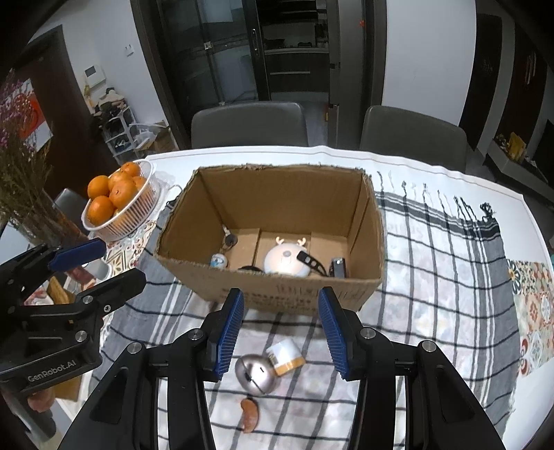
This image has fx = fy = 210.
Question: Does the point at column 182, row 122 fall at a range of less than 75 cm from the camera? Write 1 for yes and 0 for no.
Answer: 0

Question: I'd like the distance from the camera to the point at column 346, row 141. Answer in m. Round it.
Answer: 1.55 m

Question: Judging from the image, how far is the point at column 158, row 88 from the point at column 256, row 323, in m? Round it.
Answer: 1.73 m

